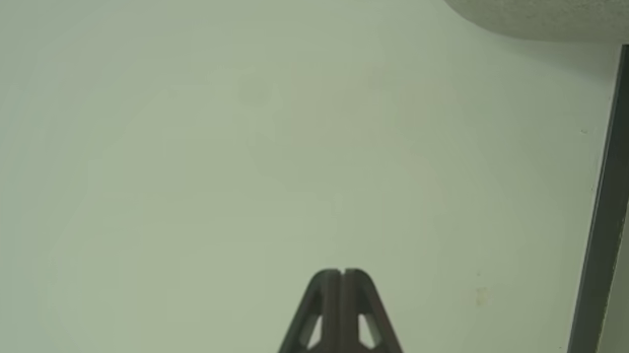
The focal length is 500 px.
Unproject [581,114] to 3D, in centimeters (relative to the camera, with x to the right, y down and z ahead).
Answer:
(34.3, -8.2, 63.4)

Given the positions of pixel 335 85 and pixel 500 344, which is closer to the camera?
pixel 335 85

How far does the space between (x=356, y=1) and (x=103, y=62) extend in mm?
277

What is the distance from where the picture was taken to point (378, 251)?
2.178 feet

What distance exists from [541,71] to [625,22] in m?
0.36

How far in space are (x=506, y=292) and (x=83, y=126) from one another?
0.59 m

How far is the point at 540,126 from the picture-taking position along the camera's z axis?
0.63 metres

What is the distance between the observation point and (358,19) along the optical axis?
0.59 m

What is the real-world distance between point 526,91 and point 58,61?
53.0 centimetres

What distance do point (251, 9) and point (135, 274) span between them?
1.134 feet

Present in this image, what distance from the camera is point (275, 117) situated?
0.61 m

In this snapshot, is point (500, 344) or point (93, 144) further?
point (500, 344)

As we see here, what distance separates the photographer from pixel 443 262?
2.210 ft

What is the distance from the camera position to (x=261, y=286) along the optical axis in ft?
2.18

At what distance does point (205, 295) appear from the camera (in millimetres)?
661

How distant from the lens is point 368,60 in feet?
1.97

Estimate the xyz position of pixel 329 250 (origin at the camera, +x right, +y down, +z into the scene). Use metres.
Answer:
(0.019, 0.097, 0.658)

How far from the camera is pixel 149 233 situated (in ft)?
2.06

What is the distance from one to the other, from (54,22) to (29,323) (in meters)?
0.36

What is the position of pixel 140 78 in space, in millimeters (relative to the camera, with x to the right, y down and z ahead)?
(-187, -102, 583)
